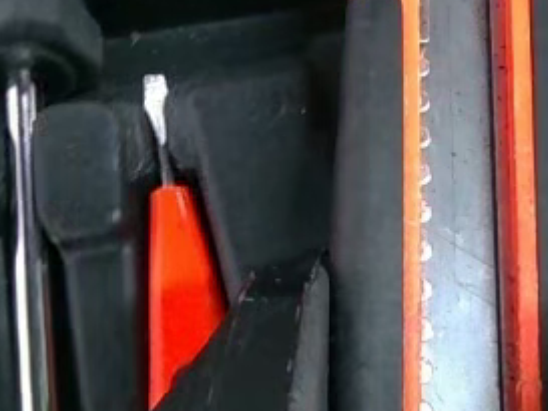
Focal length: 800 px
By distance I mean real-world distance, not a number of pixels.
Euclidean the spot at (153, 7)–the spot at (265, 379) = 8.3 cm
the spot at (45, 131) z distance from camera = 11.8 cm
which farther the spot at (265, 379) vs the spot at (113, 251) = the spot at (113, 251)
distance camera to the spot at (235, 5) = 13.9 cm
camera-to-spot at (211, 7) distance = 13.9 cm
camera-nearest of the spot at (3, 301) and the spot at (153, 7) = the spot at (3, 301)
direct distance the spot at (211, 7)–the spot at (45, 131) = 3.8 cm
